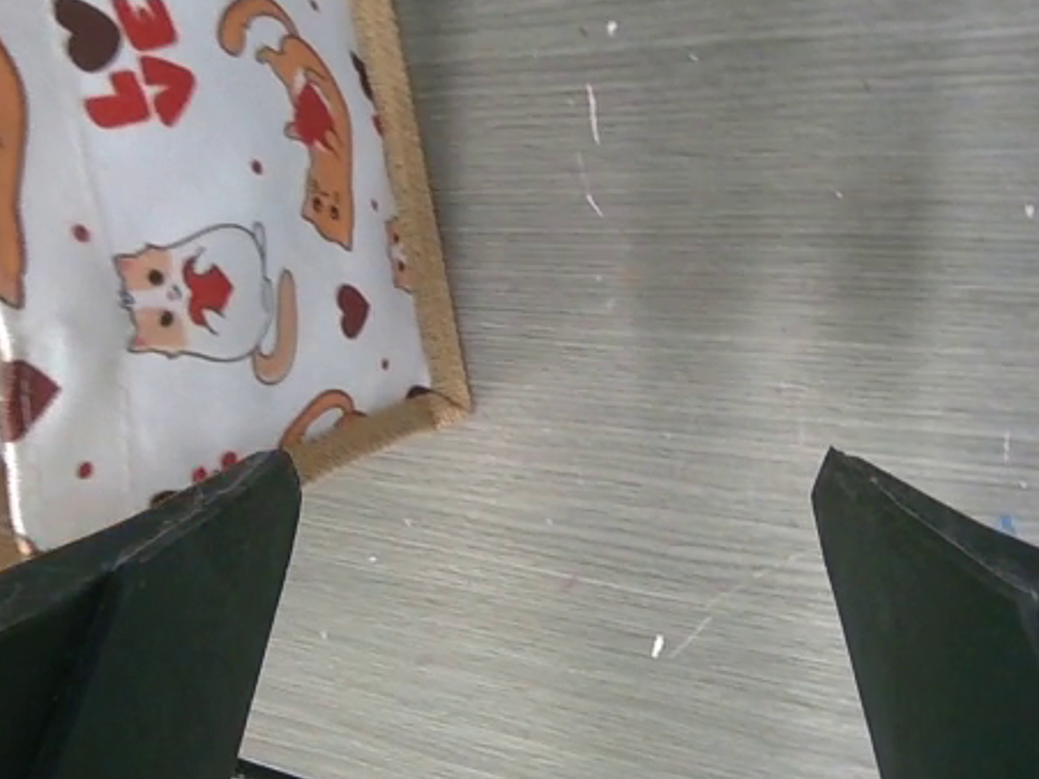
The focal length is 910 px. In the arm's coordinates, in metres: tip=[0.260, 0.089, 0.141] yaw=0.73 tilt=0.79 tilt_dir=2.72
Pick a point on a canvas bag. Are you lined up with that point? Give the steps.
Canvas bag: at (192, 180)
Where the gripper would land if lowered vertically: (729, 355)
Gap right in the image ≈ -0.107 m
Gap up in the image ≈ 0.050 m
Image right, in the arm's axes = (cos(yaw), sin(yaw)) = (cos(0.73), sin(0.73)) = (0.745, 0.667)
Image up, in the arm's axes = (-sin(yaw), cos(yaw)) = (-0.667, 0.745)
Move = gap right × image right + gap up × image up = -0.107 × (0.745, 0.667) + 0.050 × (-0.667, 0.745) = (-0.113, -0.034) m
New position = tip + move = (0.260, 0.089) + (-0.113, -0.034) = (0.147, 0.055) m
Distance to move = √((-0.113)² + (-0.034)²) = 0.118 m
Lined up (within 0.02 m)? 0.118 ≥ 0.02, so no
